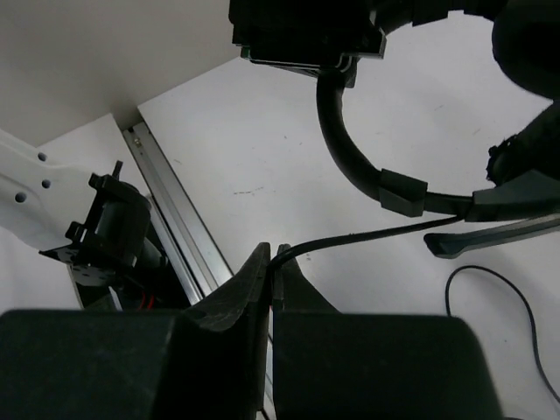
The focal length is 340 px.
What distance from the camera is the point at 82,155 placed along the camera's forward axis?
0.52 metres

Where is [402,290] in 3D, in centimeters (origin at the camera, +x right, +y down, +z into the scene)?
(12.4, 9.0, 37.3)

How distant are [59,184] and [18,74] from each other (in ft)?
1.03

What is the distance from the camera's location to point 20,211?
0.783 ft

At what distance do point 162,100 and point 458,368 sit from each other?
617mm

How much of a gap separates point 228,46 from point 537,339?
1.944ft

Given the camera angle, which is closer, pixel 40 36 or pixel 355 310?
pixel 355 310

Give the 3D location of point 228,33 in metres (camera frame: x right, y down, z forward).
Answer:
(-0.099, -0.291, 0.572)

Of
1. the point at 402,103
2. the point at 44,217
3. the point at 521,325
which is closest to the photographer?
the point at 44,217

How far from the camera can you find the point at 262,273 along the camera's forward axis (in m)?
0.10

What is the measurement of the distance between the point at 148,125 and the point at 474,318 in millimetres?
519

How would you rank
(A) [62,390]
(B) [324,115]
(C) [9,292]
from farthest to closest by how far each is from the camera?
(C) [9,292]
(B) [324,115]
(A) [62,390]

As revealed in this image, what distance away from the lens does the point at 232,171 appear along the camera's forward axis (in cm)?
48.1

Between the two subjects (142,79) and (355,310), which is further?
(142,79)

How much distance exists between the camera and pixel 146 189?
0.47 metres

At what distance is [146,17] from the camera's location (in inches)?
19.24

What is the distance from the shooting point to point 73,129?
0.55 metres

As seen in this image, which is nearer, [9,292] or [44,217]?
[44,217]

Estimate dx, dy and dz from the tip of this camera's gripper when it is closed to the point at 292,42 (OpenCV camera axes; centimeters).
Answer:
(0.8, -10.0, 1.8)

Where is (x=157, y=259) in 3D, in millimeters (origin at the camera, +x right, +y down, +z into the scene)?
(-148, 59, 391)

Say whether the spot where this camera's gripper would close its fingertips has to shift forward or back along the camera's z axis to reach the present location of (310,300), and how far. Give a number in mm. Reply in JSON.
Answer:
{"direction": "back", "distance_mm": 65}

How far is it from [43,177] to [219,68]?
0.42m

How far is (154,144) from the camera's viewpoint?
20.95 inches

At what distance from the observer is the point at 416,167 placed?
45.2 centimetres

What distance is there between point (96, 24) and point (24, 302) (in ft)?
1.22

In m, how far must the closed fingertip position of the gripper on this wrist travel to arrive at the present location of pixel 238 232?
0.29

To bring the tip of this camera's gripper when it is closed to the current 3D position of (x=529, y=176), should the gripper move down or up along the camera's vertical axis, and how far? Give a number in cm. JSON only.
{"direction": "up", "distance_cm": 3.4}
